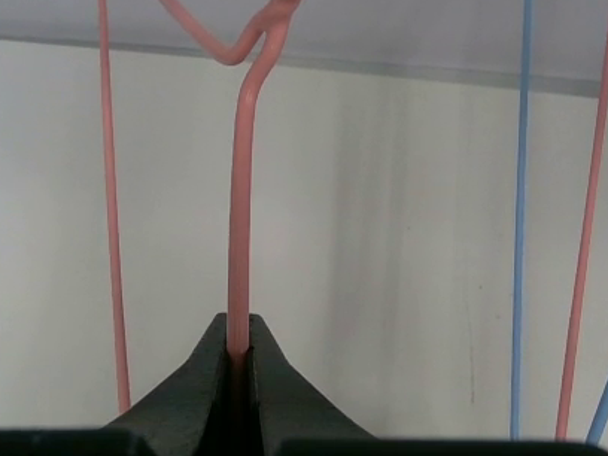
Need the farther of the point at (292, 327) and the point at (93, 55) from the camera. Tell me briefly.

The point at (93, 55) is deeper.

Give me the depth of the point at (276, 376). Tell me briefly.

Somewhere near 9.7 centimetres.

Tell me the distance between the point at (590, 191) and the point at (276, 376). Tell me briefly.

59.8 centimetres or so.

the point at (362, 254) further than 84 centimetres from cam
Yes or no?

No

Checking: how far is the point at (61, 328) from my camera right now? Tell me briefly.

It's 55.2 centimetres away.

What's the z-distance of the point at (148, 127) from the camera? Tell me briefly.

Somewhere near 62.6 centimetres.

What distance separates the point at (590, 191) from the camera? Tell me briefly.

About 61.5 centimetres.

